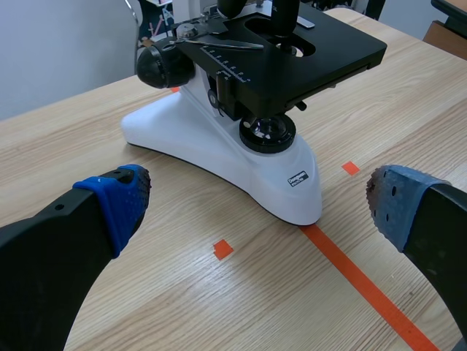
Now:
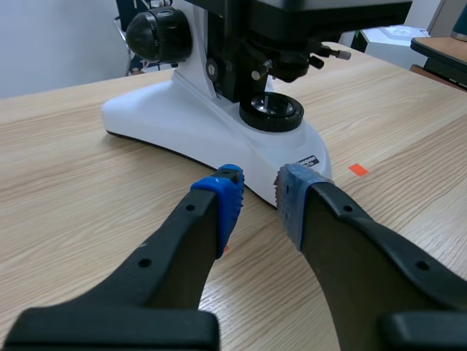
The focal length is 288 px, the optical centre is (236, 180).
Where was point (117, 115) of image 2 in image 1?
[135, 131]
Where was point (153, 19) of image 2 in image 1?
[158, 54]
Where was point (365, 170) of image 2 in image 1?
[357, 168]
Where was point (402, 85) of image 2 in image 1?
[410, 63]
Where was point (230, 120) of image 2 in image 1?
[231, 140]
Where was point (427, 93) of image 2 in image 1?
[434, 70]
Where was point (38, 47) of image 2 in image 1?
[48, 22]
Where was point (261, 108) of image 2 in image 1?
[257, 132]
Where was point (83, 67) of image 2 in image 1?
[93, 39]
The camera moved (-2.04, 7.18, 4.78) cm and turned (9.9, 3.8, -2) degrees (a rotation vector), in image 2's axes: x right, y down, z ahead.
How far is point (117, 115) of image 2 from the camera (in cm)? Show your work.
Same point in image 1: (135, 131)
Lens distortion: small
With the camera's turn undone = (135, 131) rotated by (-9.9, -3.8, 2) degrees = (116, 177)
Disparity in y = 177 - 115 = 62 px
Pixels from centre = 177 - 180 = -3 px
Depth = (focal length * move down - pixels from centre * move ahead) / disparity = (288 * 7.18 - (-3) * 4.78) / 62 = (2067.84 - (-14.34)) / 62 = 2082.18 / 62 = 33.6 cm
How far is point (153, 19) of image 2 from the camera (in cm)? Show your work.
Same point in image 1: (158, 54)
Lens distortion: small
With the camera's turn undone = (158, 54) rotated by (-9.9, -3.8, 2) degrees = (146, 105)
Disparity in y = 105 - 19 = 86 px
Pixels from centre = 105 - 180 = -75 px
Depth = (focal length * move down - pixels from centre * move ahead) / disparity = (288 * 7.18 - (-75) * 4.78) / 86 = (2067.84 - (-358.5)) / 86 = 2426.34 / 86 = 28.2 cm
